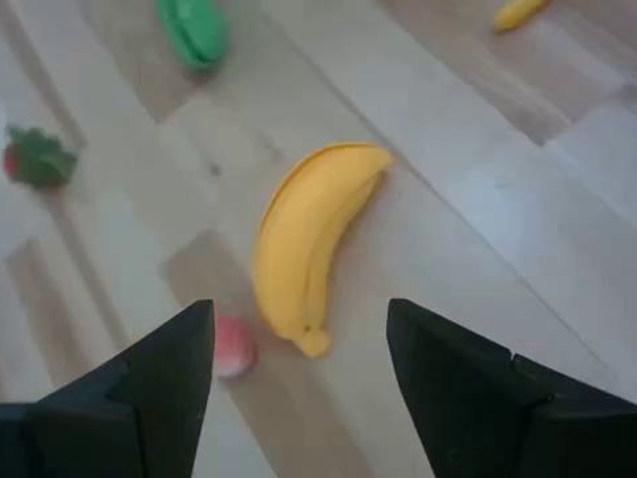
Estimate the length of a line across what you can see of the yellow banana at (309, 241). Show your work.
Actual span ≈ 8.9 cm
Endpoints: (278, 334), (342, 143)
Span in pixels = √((342 - 278)² + (334 - 143)²) = 201 px
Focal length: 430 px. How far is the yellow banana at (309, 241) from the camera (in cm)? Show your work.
Distance from the camera = focal length · actual span / span in pixels = 430 · 8.9 / 201 = 19.0 cm
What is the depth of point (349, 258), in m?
0.201
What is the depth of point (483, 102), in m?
0.197
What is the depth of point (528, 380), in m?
0.064
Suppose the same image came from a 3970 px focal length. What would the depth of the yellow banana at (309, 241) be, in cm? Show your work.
Distance from the camera = focal length · actual span / span in pixels = 3970 · 8.9 / 201 = 175.8 cm
